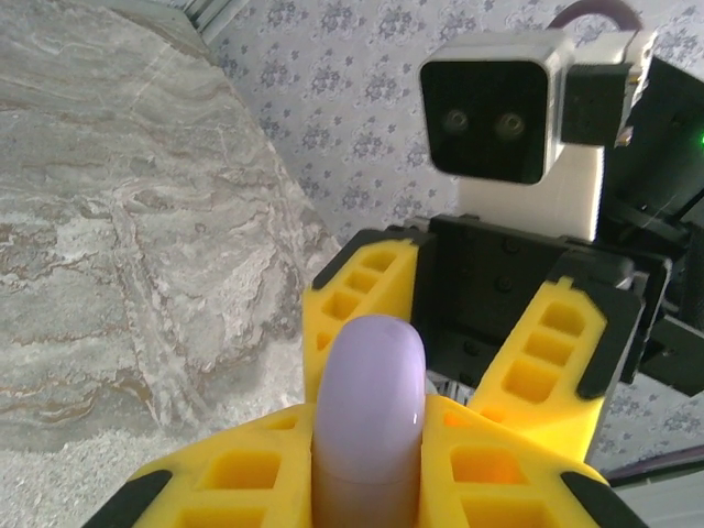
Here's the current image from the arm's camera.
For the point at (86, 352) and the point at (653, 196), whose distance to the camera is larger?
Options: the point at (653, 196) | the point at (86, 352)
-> the point at (86, 352)
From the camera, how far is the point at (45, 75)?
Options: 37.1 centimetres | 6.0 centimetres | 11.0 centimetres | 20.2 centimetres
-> 37.1 centimetres
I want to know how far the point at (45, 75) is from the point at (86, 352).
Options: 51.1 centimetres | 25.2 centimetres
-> 25.2 centimetres
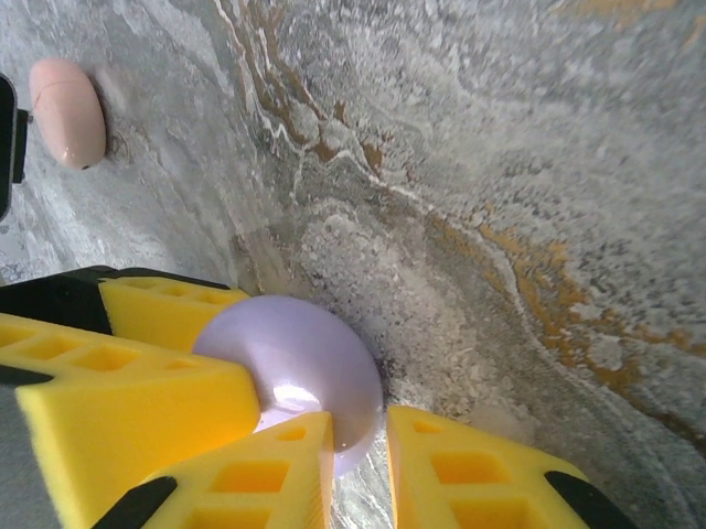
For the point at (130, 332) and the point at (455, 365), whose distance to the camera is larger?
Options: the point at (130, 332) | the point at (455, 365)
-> the point at (130, 332)
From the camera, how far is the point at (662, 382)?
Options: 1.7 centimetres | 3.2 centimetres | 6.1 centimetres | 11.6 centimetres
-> 6.1 centimetres
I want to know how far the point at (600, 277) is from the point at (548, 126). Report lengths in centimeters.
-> 2.4 centimetres
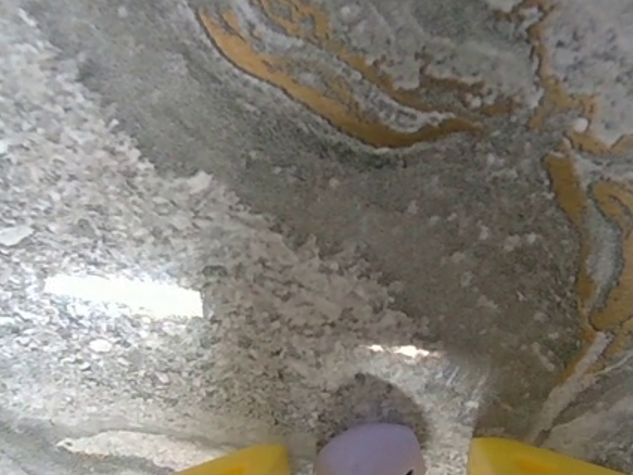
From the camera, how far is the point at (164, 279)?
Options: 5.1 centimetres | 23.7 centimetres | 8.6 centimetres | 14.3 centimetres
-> 8.6 centimetres
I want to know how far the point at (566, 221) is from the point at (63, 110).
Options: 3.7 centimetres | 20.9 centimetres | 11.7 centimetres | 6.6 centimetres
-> 6.6 centimetres
